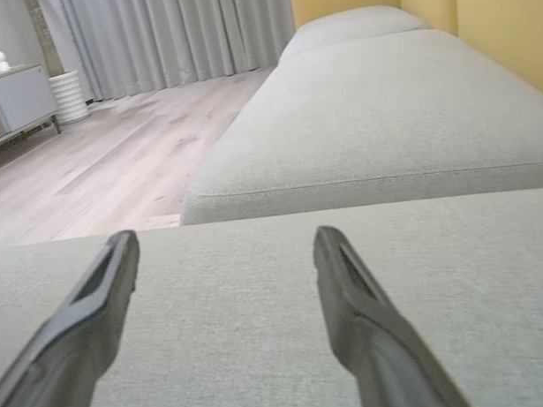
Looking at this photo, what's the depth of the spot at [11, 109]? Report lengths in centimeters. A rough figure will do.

244

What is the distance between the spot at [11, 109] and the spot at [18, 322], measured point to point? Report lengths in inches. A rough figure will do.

103

